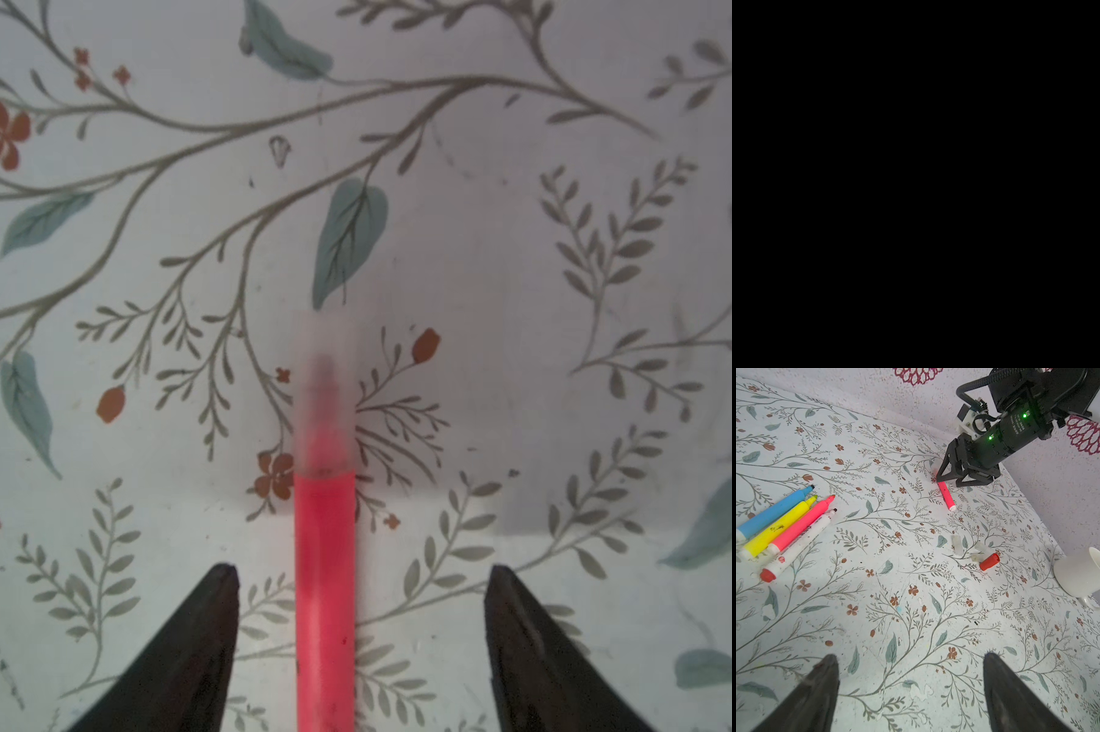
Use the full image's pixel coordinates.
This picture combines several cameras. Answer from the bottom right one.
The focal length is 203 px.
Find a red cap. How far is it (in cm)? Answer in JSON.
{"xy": [988, 562], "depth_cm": 38.4}
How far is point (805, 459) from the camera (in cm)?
34.2
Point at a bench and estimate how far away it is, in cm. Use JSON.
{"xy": [922, 620], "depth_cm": 28.6}
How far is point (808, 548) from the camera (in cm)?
26.7
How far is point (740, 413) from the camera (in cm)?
33.0
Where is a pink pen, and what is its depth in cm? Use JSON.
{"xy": [946, 496], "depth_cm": 46.1}
